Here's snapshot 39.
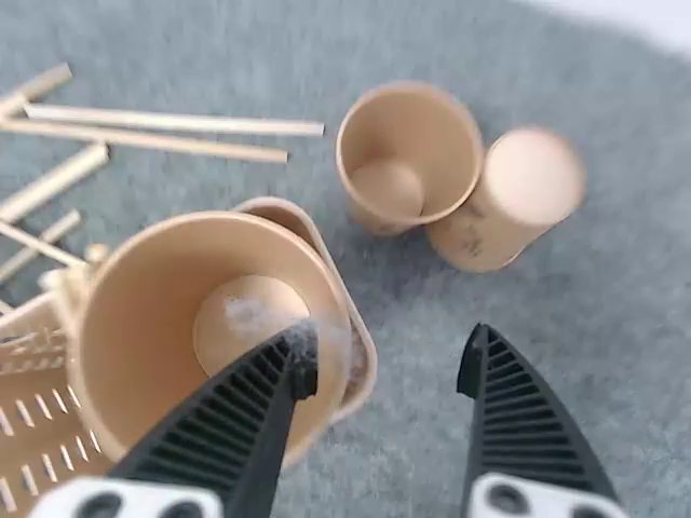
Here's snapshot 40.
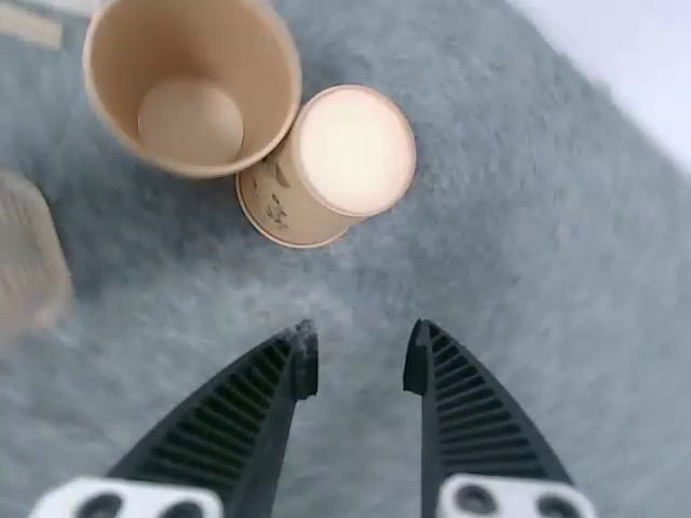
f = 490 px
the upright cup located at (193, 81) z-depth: 26 cm.
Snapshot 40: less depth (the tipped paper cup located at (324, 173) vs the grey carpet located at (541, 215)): The tipped paper cup.
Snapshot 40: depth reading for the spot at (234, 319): 26 cm.
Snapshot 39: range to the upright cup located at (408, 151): 32 cm.
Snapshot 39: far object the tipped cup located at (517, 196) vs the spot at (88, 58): The spot at (88, 58).
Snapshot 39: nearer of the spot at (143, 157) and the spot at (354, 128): The spot at (354, 128).
